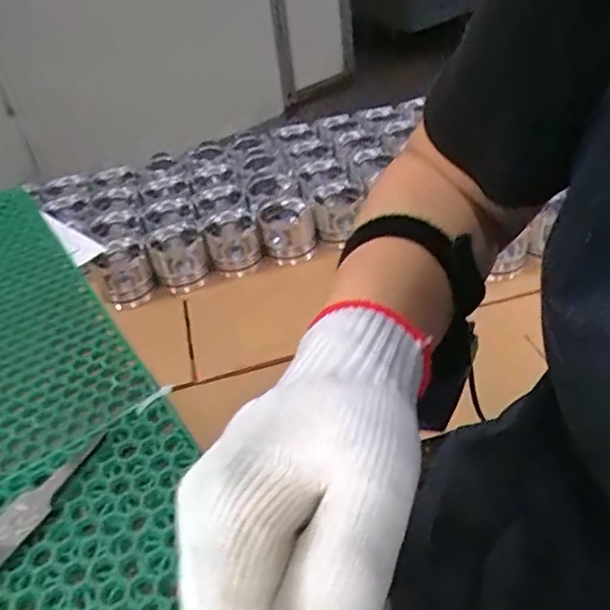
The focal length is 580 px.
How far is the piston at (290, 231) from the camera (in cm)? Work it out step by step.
Edges: (284, 198), (284, 264)
Real size ≈ 11.4 cm
Size in the image = 264 − 198 = 66 px
Depth = focal length × real size ÷ size in the image = 580 × 11.4 ÷ 66 = 100.2 cm
